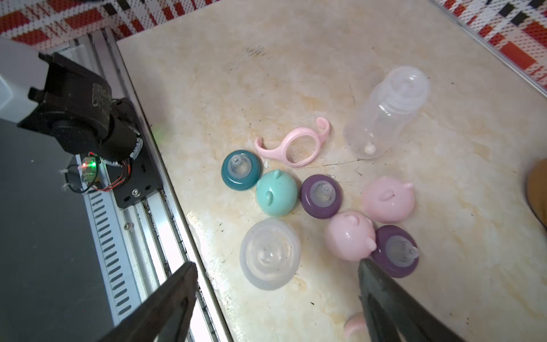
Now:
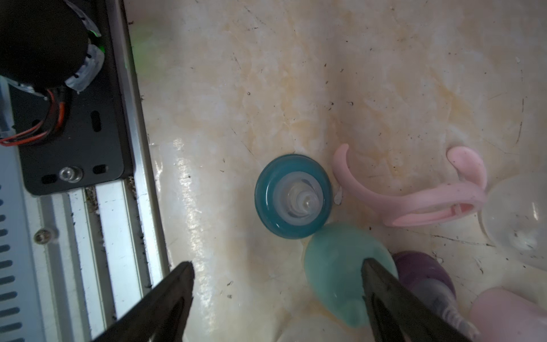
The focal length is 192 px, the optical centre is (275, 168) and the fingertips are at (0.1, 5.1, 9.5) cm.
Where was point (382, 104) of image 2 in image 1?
[275, 115]
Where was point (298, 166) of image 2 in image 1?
[236, 153]
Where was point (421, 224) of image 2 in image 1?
[310, 160]
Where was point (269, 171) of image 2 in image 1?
[224, 161]
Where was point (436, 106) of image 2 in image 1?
[304, 106]
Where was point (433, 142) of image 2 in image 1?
[308, 122]
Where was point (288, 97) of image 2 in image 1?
[228, 129]
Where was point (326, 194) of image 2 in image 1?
[254, 161]
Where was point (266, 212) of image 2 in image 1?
[229, 181]
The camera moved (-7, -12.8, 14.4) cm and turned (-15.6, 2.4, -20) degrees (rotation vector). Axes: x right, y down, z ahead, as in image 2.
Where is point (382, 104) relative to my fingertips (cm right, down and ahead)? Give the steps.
In image 1: (275, 115)
Lens distortion: small
Without the rotation = (275, 115) rotated by (15.6, -2.4, 20) degrees = (297, 56)
Shift in x = 297 − 382 = -85 px
Pixels from centre = 297 − 275 = 22 px
Depth = (focal length × move right − pixels from centre × move ahead) / shift = (192 × (-7) − 22 × 14.4) / (-85) = (-1344 − 316.8) / (-85) = -1660.8 / (-85) = 19.5 cm
Right of the camera ≈ 10.9 cm
Down from the camera ≈ -6.1 cm
Offset = (right, down, depth) − fingertips = (10.9, -6.1, 19.5) − (0.1, 5.1, 9.5) = (10.8, -11.2, 10.0) cm
Between the fingers? no
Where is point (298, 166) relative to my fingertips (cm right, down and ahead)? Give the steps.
In image 1: (236, 153)
Lens distortion: small
Without the rotation = (236, 153) rotated by (15.6, -2.4, 20) degrees = (242, 83)
Shift in y = 83 − 166 = -83 px
Pixels from centre = 83 − 168 = -85 px
Depth = (focal length × move down − pixels from centre × move ahead) / shift = (192 × (-12.8) − (-85) × 14.4) / (-83) = (-2457.6 − (-1224)) / (-83) = -1233.6 / (-83) = 14.9 cm
Right of the camera = (x − centre x) × depth / focal length = (298 − 275) × 14.9 / 192 = 1.8 cm
Down from the camera = (y − centre y) × depth / focal length = (166 − 168) × 14.9 / 192 = -0.2 cm
Offset = (right, down, depth) − fingertips = (1.8, -0.2, 14.9) − (0.1, 5.1, 9.5) = (1.7, -5.3, 5.4) cm
Between the fingers? no
